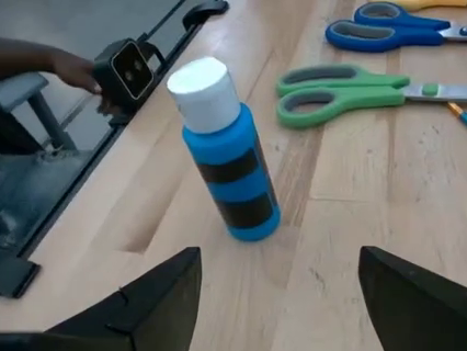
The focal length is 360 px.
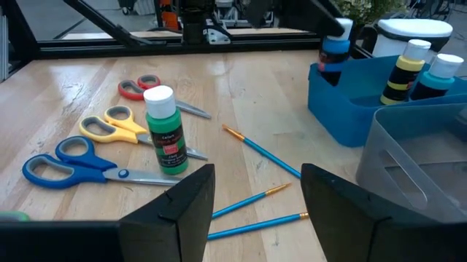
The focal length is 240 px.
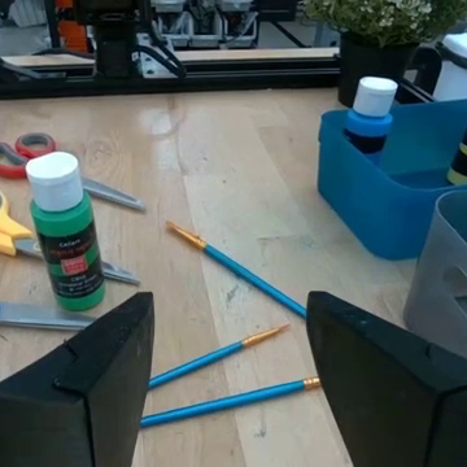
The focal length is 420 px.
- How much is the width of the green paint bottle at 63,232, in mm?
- Around 32 mm
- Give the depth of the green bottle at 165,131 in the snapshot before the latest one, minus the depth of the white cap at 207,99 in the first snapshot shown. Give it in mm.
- 83 mm
